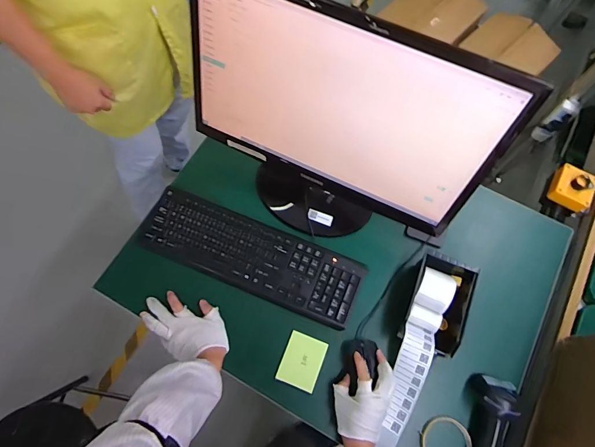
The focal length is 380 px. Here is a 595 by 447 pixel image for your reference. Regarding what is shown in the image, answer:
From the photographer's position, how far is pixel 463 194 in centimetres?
61.8

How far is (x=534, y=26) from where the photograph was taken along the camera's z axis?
155.9cm

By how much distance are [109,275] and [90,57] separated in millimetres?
487

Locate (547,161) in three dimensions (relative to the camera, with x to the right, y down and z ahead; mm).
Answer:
(864, -215, 1328)

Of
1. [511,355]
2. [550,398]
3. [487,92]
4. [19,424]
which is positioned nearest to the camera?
[487,92]

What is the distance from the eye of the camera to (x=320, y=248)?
78.1 cm

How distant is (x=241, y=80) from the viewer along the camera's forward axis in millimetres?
663

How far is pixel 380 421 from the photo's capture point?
0.650 meters

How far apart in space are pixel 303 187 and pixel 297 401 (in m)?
0.417

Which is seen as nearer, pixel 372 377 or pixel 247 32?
pixel 247 32

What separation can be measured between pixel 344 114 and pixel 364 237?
0.873 ft

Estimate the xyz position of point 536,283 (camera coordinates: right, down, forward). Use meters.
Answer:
(0.509, 0.128, 0.817)

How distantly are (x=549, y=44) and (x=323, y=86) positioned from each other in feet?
4.530

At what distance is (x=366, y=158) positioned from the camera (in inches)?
27.66

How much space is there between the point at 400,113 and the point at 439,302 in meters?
0.354

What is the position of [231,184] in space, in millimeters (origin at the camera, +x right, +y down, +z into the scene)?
(-146, -86, 848)

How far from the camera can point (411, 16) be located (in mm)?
1588

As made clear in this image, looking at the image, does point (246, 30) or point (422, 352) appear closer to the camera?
point (246, 30)

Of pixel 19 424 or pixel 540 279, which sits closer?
pixel 540 279

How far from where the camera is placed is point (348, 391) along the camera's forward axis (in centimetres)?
66.9

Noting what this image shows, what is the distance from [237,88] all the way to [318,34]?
0.169 m

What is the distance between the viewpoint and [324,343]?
73.2 centimetres

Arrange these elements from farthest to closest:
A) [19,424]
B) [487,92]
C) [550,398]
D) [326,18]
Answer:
[19,424] > [550,398] > [326,18] > [487,92]
